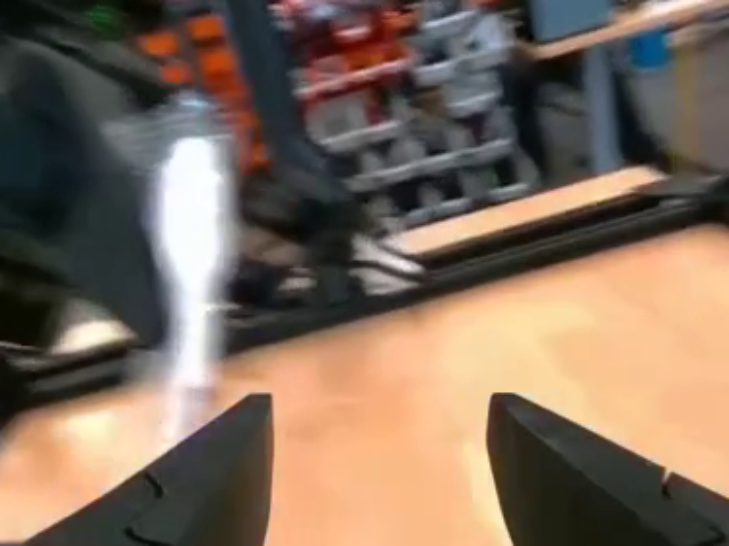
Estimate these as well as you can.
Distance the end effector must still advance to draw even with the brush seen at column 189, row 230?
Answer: 4.8 centimetres.
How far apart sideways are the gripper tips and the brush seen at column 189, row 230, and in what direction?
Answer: Left 4.1 centimetres.
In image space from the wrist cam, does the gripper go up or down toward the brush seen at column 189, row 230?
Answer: Up.
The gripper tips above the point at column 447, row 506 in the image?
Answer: Yes.
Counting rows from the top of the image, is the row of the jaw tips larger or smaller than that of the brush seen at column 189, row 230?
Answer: Larger.
